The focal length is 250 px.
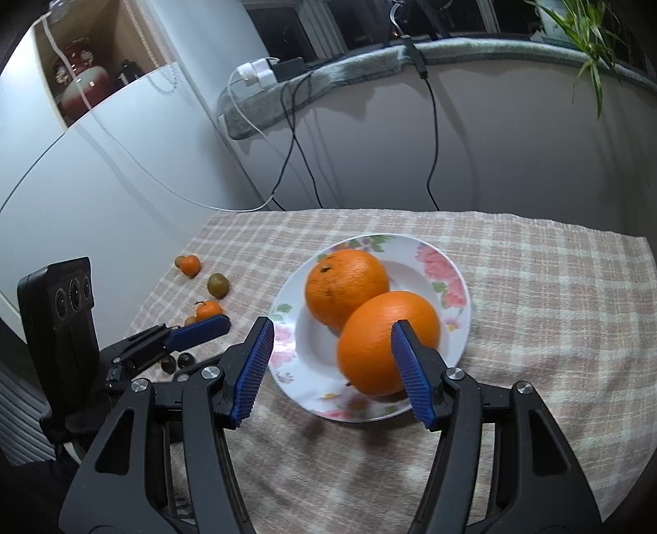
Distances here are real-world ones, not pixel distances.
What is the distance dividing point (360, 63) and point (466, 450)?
0.42m

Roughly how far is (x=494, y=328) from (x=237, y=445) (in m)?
0.25

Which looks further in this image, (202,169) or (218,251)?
(202,169)

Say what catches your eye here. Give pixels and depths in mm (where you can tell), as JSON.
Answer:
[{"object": "floral plate", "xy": [448, 263], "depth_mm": 198}, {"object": "grey padded window ledge", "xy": [349, 66]}]

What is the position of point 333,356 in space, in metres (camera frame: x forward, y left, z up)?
(0.212, -0.002, -0.085)

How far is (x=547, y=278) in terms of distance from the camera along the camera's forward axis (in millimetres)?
175

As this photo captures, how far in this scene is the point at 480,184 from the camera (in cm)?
37.0

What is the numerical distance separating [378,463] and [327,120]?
19.16 inches

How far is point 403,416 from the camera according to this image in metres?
0.16

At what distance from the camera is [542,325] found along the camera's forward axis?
153 mm

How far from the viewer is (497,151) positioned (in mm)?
309

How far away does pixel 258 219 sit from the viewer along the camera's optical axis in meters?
0.44

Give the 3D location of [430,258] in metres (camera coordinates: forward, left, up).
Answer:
(0.213, -0.089, 0.001)

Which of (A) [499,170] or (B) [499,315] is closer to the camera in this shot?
(B) [499,315]

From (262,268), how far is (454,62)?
39.9cm

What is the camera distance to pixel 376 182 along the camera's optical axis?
476 millimetres

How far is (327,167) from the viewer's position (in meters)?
0.50

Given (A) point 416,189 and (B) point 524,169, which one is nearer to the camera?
(B) point 524,169
